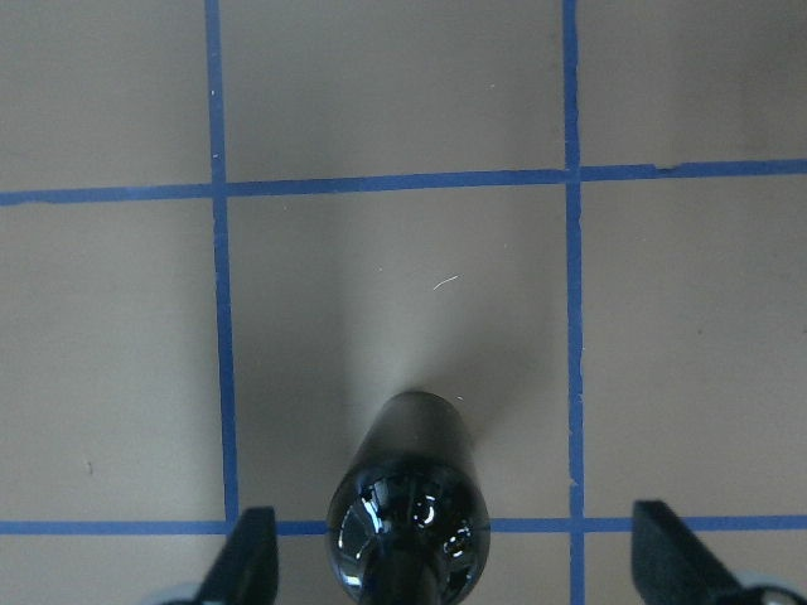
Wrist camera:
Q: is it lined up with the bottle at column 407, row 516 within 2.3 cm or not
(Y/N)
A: N
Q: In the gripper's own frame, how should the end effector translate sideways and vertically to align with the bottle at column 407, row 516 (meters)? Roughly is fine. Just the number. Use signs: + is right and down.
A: [-0.01, 0.03]
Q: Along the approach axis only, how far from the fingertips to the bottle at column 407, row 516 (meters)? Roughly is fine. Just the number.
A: 0.07
